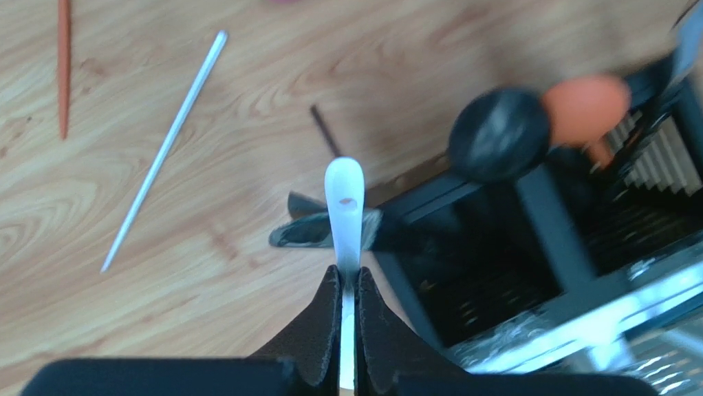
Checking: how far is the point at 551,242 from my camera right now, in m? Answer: 0.238
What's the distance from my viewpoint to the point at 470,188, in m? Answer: 0.239
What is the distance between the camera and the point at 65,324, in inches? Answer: 16.0
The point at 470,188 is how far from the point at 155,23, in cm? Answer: 29.4
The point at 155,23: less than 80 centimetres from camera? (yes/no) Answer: Yes
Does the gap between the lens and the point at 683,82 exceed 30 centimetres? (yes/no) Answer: No
